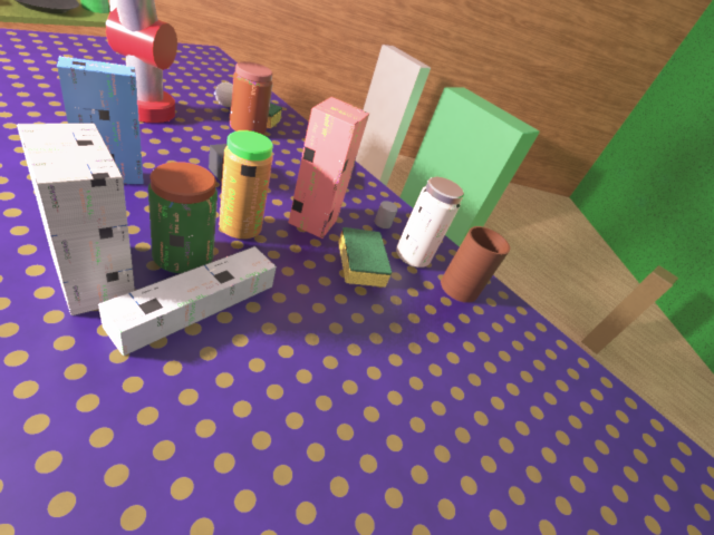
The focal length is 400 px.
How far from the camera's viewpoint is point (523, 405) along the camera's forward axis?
1.785ft

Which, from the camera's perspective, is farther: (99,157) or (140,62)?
(140,62)

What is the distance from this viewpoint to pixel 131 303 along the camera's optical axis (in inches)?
17.39

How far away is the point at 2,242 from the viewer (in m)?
0.50

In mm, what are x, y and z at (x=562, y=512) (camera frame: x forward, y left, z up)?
(447, -228, -271)

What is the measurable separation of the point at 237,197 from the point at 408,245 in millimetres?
285

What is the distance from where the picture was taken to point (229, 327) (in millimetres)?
504

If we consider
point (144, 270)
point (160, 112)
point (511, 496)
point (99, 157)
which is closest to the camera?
point (99, 157)

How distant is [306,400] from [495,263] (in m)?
0.35

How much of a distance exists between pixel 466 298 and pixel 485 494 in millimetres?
302

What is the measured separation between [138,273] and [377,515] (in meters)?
0.41

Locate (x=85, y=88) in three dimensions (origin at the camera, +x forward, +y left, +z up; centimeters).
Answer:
(54.2, 36.4, 24.0)

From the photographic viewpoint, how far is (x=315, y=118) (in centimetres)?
57.5

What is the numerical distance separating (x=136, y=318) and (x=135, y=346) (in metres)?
0.04

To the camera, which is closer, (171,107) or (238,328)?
(238,328)

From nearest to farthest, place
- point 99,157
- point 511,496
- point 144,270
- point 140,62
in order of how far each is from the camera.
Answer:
point 99,157 → point 511,496 → point 144,270 → point 140,62

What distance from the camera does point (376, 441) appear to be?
1.466ft

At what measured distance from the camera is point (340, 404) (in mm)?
469

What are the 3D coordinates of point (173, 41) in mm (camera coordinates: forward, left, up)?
(770, 349, 430)

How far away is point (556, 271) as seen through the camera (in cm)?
256.6

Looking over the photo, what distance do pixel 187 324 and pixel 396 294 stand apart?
1.006 ft

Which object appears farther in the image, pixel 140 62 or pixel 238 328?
pixel 140 62

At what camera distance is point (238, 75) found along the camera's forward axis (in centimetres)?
81.6
